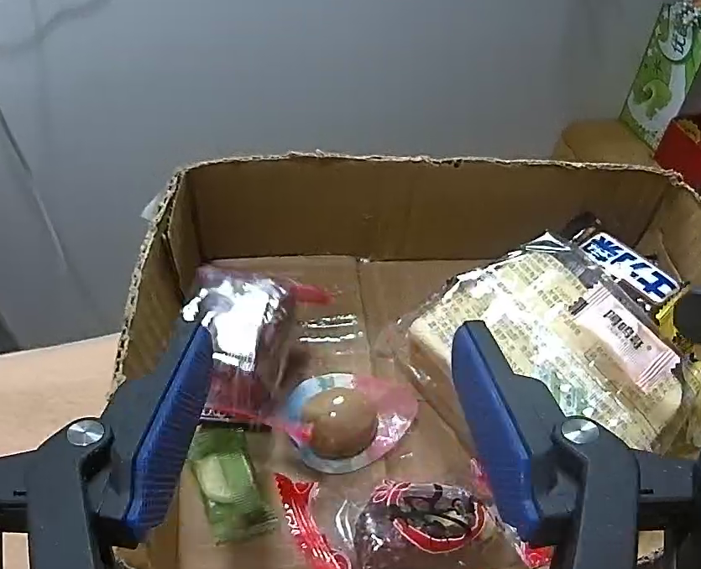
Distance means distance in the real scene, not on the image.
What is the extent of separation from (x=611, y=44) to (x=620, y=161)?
0.196 metres

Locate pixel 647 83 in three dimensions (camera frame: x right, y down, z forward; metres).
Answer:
(0.530, -0.330, 0.750)

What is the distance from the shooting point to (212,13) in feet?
1.569

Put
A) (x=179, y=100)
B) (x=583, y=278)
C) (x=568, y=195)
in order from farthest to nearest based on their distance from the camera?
(x=179, y=100) → (x=568, y=195) → (x=583, y=278)

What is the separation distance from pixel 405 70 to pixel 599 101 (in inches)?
16.25

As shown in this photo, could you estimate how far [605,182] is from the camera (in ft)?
0.776

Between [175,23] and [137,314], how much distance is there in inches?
17.23

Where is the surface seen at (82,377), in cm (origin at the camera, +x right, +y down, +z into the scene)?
(-11.7, 4.5, 20.6)

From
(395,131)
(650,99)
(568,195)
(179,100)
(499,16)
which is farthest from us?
(650,99)

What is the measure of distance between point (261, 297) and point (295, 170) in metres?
0.061

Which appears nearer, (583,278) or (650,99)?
(583,278)

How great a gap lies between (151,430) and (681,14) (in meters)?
0.885

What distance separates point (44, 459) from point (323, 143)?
2.069 ft

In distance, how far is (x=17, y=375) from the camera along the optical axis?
0.200 metres

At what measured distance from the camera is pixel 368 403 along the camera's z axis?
196 millimetres

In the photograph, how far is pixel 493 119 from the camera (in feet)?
2.403

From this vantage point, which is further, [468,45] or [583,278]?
[468,45]

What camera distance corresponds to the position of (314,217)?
0.234 m

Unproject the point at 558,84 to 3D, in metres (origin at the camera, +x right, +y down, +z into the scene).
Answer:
(0.333, -0.303, 0.722)

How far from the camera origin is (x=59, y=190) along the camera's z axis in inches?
22.95

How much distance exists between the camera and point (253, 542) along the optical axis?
0.171 m

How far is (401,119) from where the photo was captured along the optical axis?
2.212 ft

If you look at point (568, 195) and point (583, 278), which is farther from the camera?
point (568, 195)
